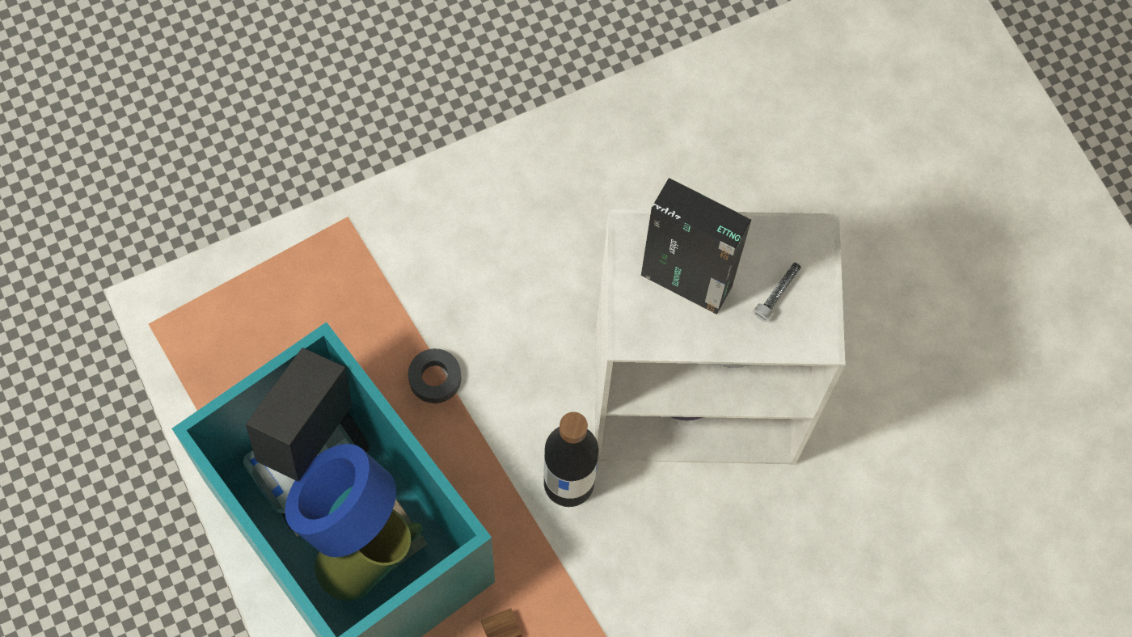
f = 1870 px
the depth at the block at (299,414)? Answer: roughly 196 centimetres
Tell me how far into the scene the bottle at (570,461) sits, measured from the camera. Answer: roughly 204 centimetres
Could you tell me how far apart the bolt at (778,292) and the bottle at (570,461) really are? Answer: roughly 32 centimetres
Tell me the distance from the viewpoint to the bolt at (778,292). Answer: roughly 188 centimetres
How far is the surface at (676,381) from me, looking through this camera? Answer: roughly 205 centimetres
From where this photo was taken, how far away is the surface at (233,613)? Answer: roughly 276 centimetres
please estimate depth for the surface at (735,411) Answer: roughly 204 centimetres
